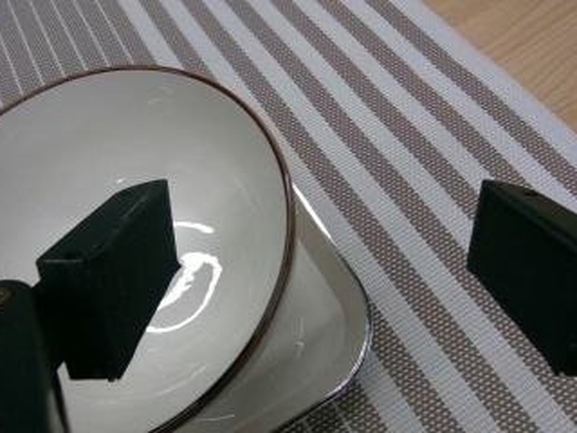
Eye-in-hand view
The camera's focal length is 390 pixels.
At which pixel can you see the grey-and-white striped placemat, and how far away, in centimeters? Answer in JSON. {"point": [421, 116], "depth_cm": 20}
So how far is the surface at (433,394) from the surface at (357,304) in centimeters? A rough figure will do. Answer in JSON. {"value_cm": 4}
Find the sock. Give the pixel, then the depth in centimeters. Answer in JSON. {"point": null, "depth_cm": null}
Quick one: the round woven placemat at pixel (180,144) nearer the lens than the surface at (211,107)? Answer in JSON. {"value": null}
